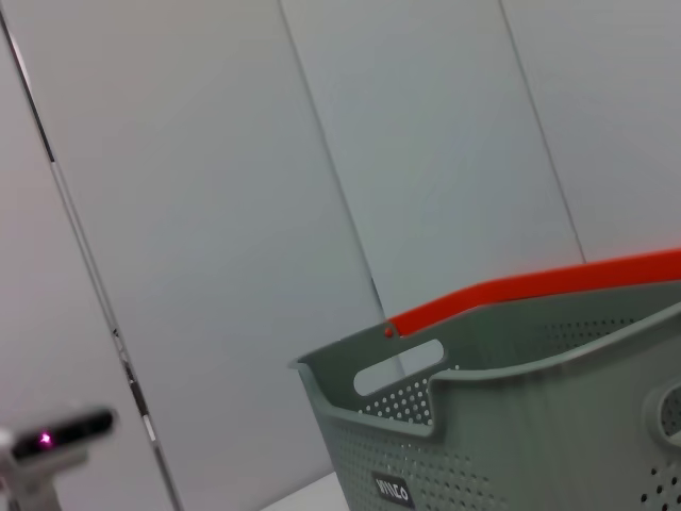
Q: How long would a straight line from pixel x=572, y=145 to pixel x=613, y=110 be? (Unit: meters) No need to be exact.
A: 0.05 meters
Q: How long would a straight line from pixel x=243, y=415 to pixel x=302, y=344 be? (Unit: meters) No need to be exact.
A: 0.13 meters
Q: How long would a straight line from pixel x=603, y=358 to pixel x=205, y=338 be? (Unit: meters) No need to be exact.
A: 0.65 meters
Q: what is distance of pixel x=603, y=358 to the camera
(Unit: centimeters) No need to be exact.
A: 32 centimeters
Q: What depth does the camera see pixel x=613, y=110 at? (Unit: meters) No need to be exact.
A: 0.54 meters
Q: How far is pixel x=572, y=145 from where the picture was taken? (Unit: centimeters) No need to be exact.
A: 59 centimeters
